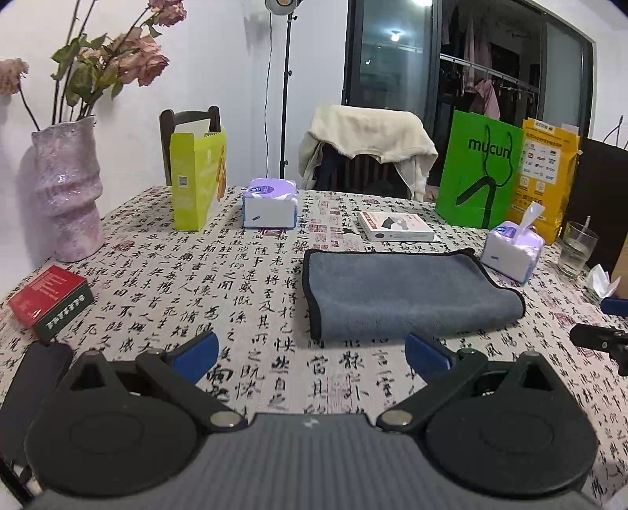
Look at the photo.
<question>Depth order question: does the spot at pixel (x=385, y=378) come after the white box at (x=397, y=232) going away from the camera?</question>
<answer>No</answer>
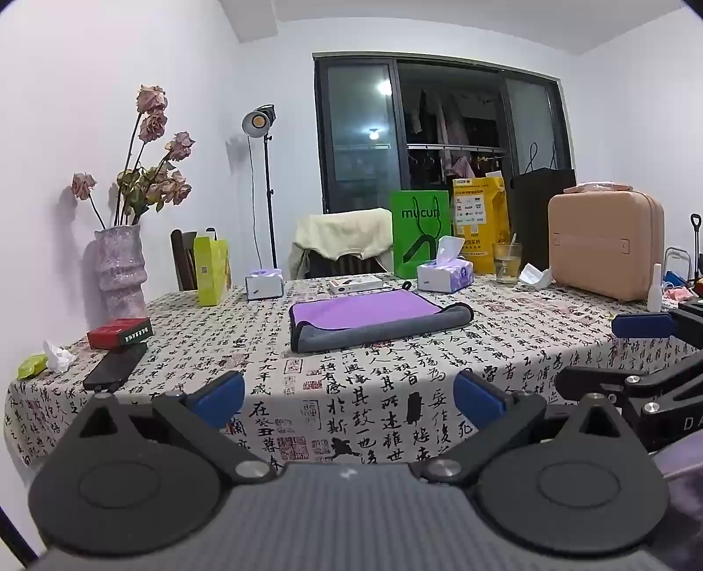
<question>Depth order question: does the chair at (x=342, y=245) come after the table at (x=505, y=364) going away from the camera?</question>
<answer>Yes</answer>
